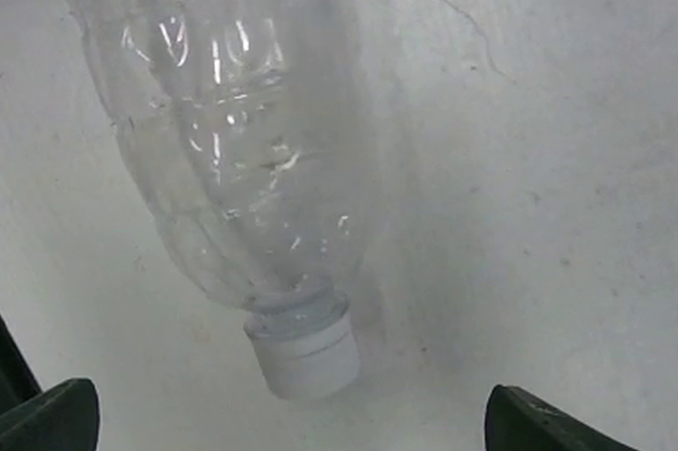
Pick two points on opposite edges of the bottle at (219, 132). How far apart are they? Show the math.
Physical size: about 7.9 cm
Opposite edges: (122, 153), (363, 102)
Size in the image = sqrt((363 - 122)^2 + (153 - 102)^2) = 246 px
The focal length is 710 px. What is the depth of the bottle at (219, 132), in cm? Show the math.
Depth = focal length * physical size / size in the image = 710 * 7.9 / 246 = 22.8 cm
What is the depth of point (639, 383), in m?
0.244
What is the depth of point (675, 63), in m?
0.206
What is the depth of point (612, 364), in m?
0.242
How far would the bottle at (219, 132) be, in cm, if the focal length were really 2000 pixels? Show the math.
Depth = focal length * physical size / size in the image = 2000 * 7.9 / 246 = 64.2 cm
